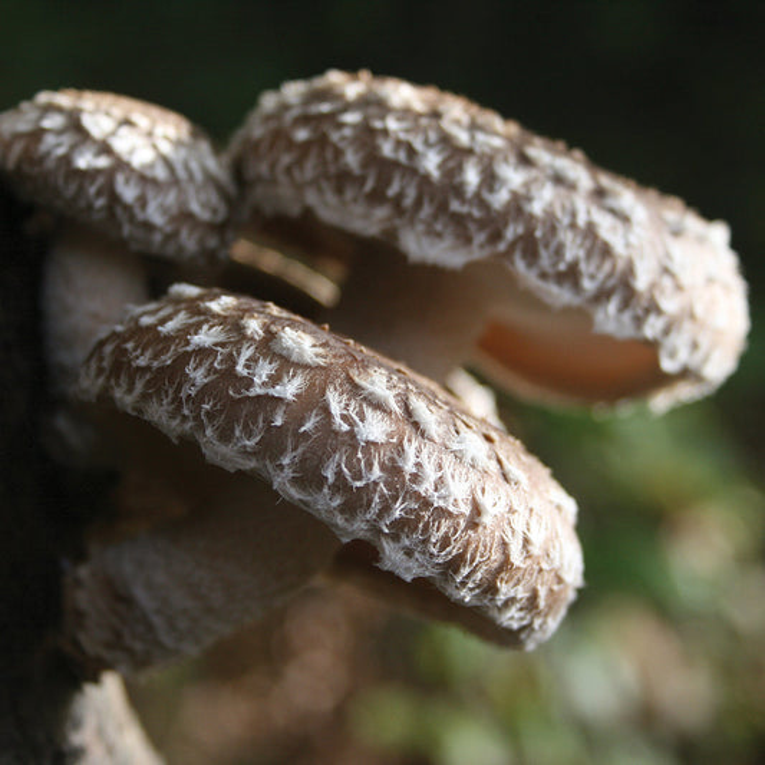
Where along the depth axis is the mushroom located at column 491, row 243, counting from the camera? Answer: about 135 mm
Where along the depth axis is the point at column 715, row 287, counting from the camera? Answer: about 148 mm
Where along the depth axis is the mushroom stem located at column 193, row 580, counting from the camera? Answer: about 146 mm
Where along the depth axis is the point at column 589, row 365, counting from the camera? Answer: about 184 mm
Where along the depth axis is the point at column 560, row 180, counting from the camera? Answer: about 139 mm
